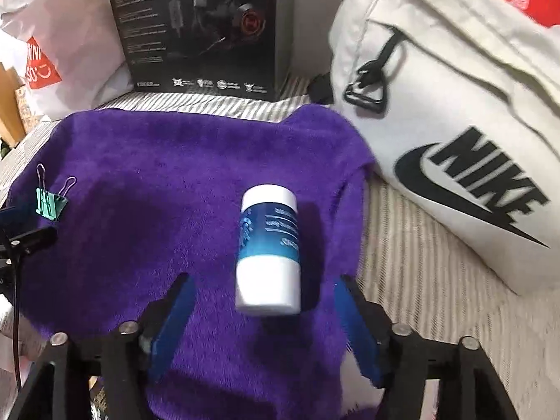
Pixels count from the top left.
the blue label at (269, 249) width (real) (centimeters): 3.3
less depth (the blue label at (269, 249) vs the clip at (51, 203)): blue label
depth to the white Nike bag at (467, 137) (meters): 0.121
